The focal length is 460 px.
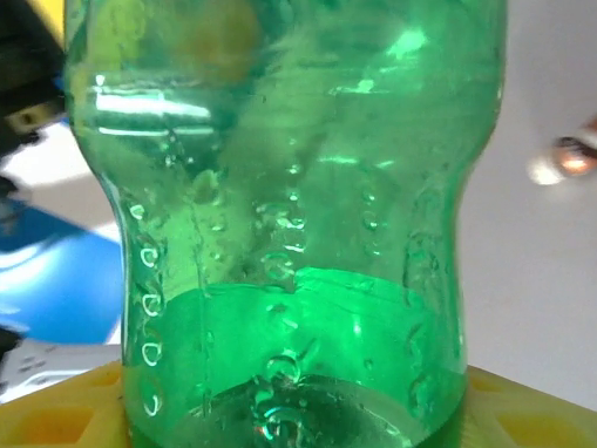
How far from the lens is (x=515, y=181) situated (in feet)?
1.50

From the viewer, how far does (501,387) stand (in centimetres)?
8.0

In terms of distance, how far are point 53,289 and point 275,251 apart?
679mm

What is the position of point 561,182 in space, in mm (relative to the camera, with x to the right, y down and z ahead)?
(239, -38, 419)

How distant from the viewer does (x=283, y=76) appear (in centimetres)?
7.0

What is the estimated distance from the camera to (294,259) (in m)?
0.07

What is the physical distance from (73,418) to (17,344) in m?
0.49

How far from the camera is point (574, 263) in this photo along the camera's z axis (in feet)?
1.25

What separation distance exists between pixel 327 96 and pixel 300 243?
0.02m

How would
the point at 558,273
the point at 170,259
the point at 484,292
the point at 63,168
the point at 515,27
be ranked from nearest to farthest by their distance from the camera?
the point at 170,259
the point at 558,273
the point at 484,292
the point at 515,27
the point at 63,168

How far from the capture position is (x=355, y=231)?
70mm

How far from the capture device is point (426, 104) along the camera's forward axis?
0.07m

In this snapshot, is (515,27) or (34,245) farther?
(34,245)

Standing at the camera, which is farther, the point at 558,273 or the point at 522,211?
the point at 522,211

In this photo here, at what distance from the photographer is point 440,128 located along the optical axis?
0.243 feet

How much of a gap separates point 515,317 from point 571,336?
4.7cm

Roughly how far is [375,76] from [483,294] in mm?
403

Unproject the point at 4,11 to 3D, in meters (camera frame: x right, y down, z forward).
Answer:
(-0.128, -0.093, 0.196)

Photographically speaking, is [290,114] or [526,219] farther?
[526,219]

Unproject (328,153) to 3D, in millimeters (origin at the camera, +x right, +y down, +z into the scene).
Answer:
(5, -11, 70)

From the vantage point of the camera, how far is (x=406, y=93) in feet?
0.23

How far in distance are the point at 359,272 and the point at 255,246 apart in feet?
0.05

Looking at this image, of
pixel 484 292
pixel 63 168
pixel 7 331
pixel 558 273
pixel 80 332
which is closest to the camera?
pixel 558 273
